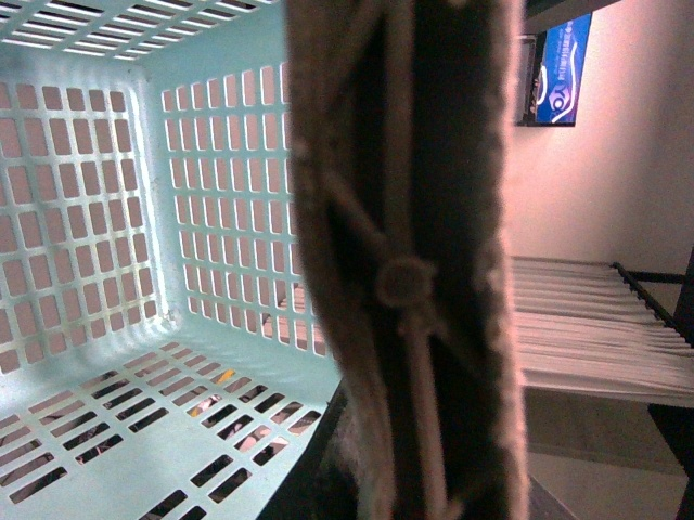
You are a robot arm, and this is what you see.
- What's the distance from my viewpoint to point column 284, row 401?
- ~11.0in.
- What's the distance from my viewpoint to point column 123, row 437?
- ~10.0in.
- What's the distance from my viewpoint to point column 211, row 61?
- ~10.2in.
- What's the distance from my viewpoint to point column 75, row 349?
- ~11.6in.
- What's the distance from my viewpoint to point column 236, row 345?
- ~12.6in.
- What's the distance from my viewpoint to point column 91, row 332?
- ~11.9in.
